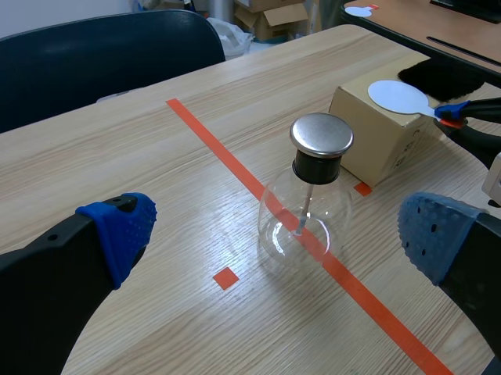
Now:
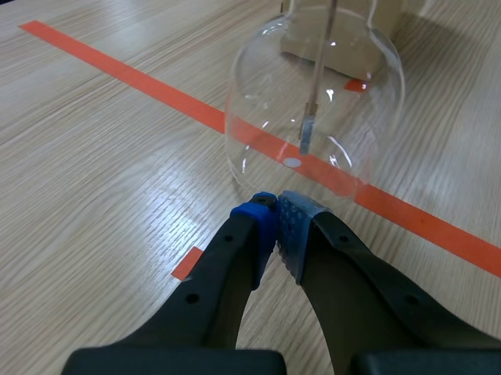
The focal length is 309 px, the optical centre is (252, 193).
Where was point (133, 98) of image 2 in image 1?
[219, 168]
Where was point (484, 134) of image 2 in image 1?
hidden
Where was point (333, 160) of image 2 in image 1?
[321, 238]
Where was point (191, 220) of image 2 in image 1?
[230, 252]
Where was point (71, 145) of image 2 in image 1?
[180, 191]
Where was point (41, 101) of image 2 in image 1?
[170, 158]
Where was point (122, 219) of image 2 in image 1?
[196, 241]
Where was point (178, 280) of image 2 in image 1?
[215, 281]
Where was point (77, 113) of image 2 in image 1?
[187, 171]
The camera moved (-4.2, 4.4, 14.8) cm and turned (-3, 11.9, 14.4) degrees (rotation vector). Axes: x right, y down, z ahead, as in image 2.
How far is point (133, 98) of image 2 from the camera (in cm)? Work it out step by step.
Match in image 1: (219, 168)
Lens distortion: small
Without the rotation = (219, 168) rotated by (3, -11.9, -14.4) degrees = (144, 168)
Shift in y = 168 - 98 = 70 px
Pixels from centre = 168 - 193 = -25 px
Depth = (focal length × move down - pixels from centre × move ahead) / shift = (309 × 4.4 - (-25) × 14.8) / 70 = (1359.6 - (-370)) / 70 = 1729.6 / 70 = 24.7 cm
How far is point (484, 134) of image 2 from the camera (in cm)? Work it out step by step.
Match in image 1: hidden, so can't triangulate
Estimated depth ≈ 23.6 cm
